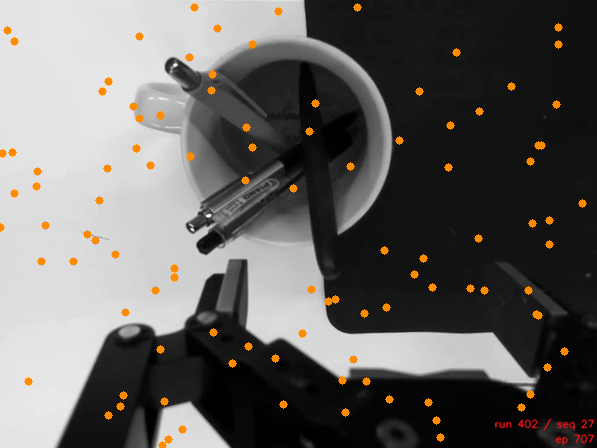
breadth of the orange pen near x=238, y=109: 0.6 inches.
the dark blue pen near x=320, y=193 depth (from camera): 7.3 inches.
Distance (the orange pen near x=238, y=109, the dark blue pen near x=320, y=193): 2.0 inches.
